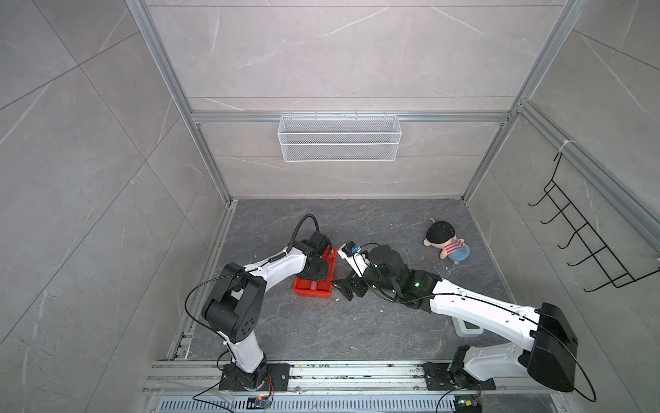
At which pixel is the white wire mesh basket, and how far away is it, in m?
(381, 142), 0.900 m
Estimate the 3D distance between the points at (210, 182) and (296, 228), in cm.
65.8
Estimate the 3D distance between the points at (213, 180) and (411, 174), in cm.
91.3
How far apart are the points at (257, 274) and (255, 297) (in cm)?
5.1
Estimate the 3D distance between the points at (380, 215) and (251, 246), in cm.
59.1
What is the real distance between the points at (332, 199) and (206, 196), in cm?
56.3
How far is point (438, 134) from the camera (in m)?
1.012
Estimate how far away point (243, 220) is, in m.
1.150
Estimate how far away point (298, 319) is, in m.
0.865
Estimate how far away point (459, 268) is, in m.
0.996
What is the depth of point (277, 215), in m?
1.170
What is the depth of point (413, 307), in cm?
55.8
